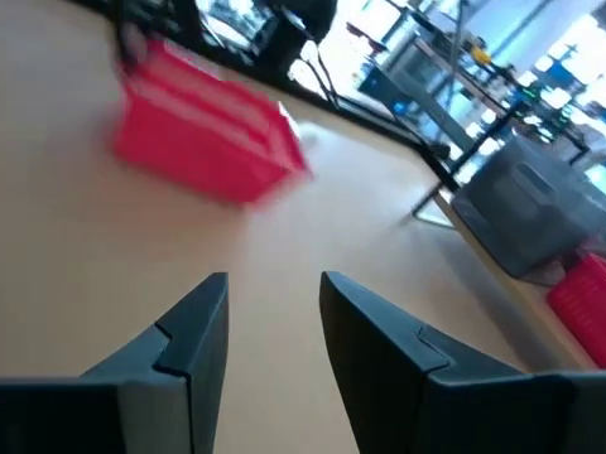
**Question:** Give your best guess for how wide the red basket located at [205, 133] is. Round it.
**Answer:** I'd say 0.13m.

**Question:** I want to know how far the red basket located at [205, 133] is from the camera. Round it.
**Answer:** Maybe 0.29m.

